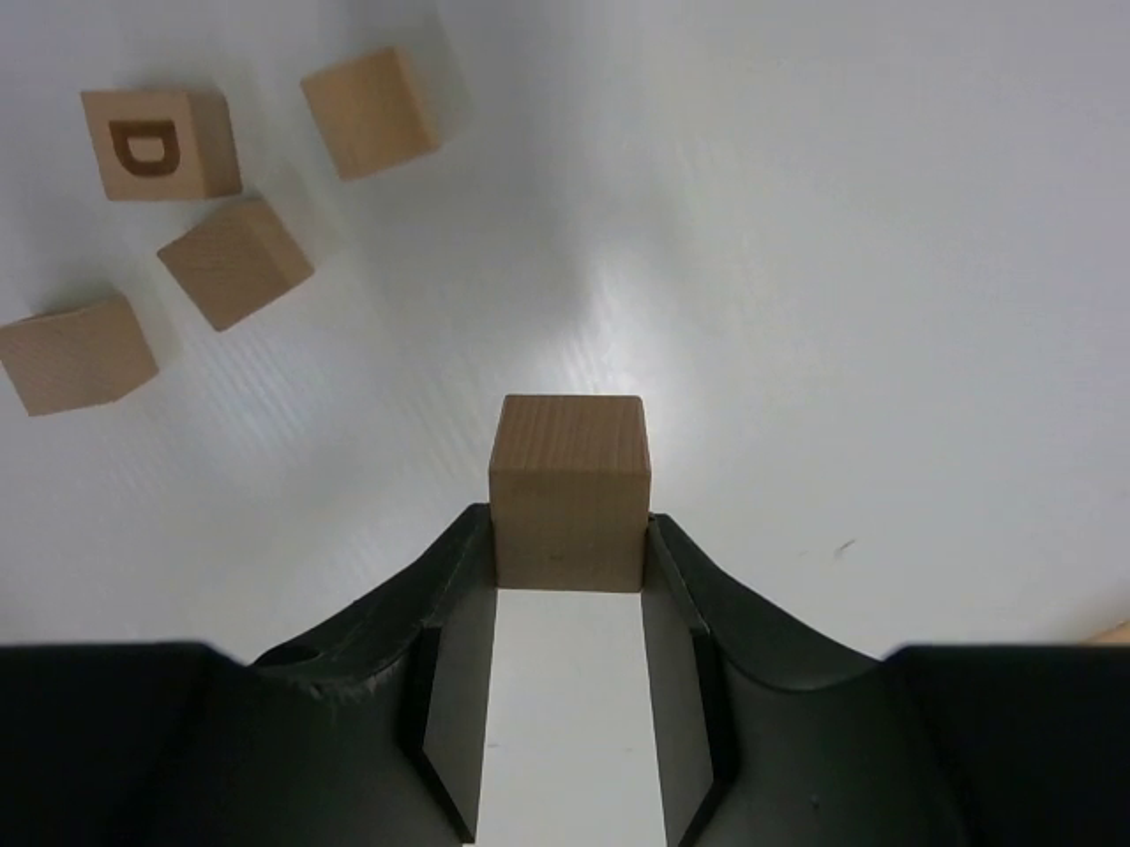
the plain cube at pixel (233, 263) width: 3.7 centimetres
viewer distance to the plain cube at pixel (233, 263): 21.4 centimetres
